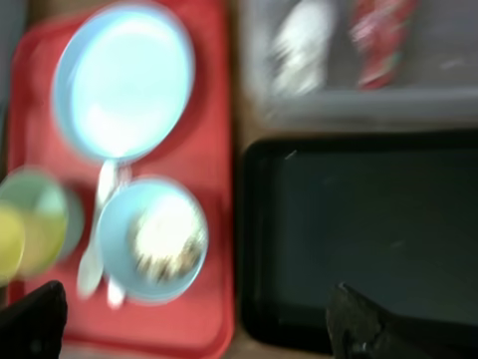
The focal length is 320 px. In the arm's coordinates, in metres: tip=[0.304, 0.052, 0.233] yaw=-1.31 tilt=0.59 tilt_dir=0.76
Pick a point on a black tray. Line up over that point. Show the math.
Black tray: at (376, 212)
Spot straight below the gripper: (269, 233)
Offset right in the picture ≈ 0.097 m
Offset up in the picture ≈ 0.021 m
Picture right, in the arm's axes = (cos(yaw), sin(yaw)) = (cos(-1.31), sin(-1.31)) = (0.258, -0.966)
Picture up, in the arm's axes = (-sin(yaw), cos(yaw)) = (0.966, 0.258)
Move = offset right · picture right + offset up · picture up = 0.097 · (0.258, -0.966) + 0.021 · (0.966, 0.258) = (0.045, -0.088) m
Target = tip + move = (0.304, 0.052) + (0.045, -0.088) = (0.349, -0.036) m
Length of the move = √(0.045² + (-0.088)²) = 0.099 m
Already lined up (within 0.02 m)? 0.099 ≥ 0.02, so no
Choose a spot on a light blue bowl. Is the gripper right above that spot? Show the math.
Light blue bowl: at (124, 73)
Spot straight below the gripper: (269, 233)
Offset right in the picture ≈ -0.168 m
Offset up in the picture ≈ 0.184 m
Picture right, in the arm's axes = (cos(yaw), sin(yaw)) = (cos(-1.31), sin(-1.31)) = (0.258, -0.966)
Picture up, in the arm's axes = (-sin(yaw), cos(yaw)) = (0.966, 0.258)
Move = offset right · picture right + offset up · picture up = -0.168 · (0.258, -0.966) + 0.184 · (0.966, 0.258) = (0.134, 0.210) m
Target = tip + move = (0.304, 0.052) + (0.134, 0.210) = (0.438, 0.262) m
Length of the move = √(0.134² + 0.210²) = 0.249 m
Lined up (within 0.02 m)? 0.249 ≥ 0.02, so no
